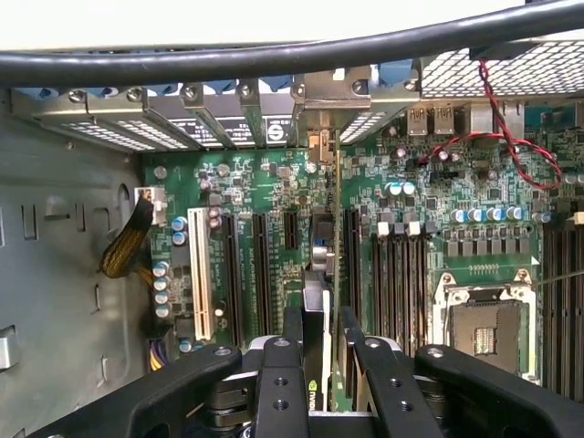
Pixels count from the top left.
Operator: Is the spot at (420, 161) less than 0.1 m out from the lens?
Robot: No.
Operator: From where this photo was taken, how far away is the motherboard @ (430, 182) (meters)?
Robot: 0.247
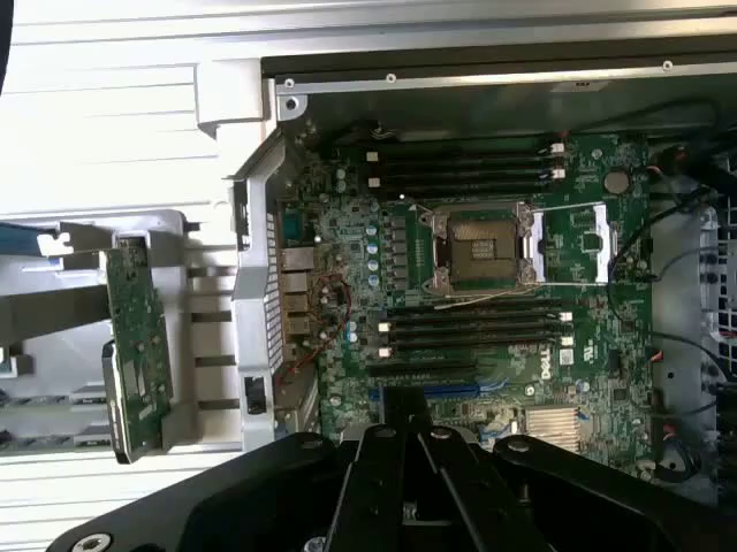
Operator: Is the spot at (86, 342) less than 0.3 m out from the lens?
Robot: No.
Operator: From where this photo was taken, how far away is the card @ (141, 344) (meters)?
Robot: 0.339
